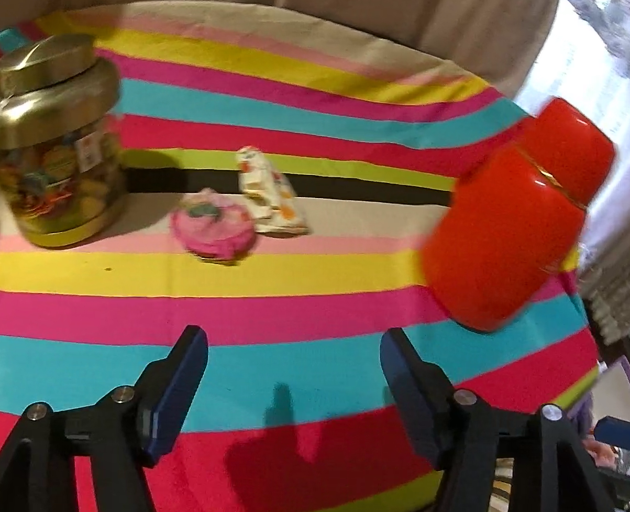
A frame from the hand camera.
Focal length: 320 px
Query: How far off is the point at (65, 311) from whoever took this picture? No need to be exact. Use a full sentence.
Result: In this image, the depth of the point at (65, 311) is roughly 197 mm.
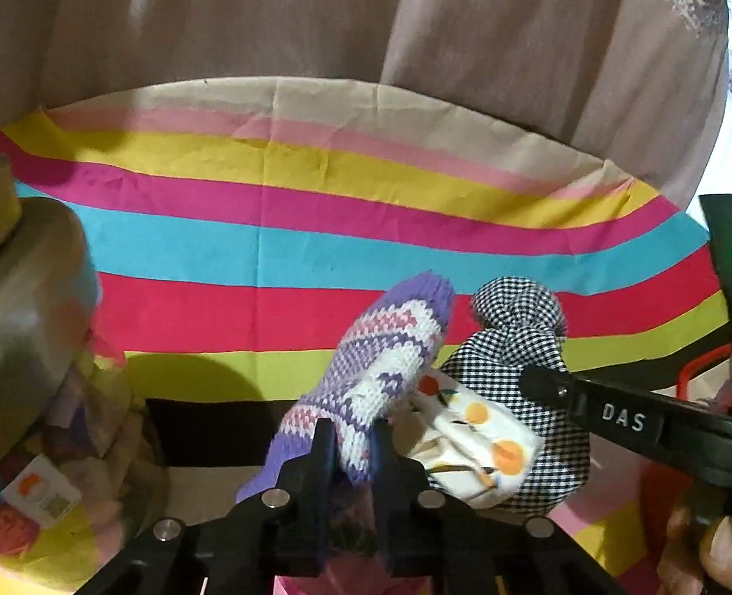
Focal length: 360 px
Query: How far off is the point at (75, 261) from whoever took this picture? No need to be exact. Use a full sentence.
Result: In this image, the depth of the point at (75, 261) is roughly 88 mm.
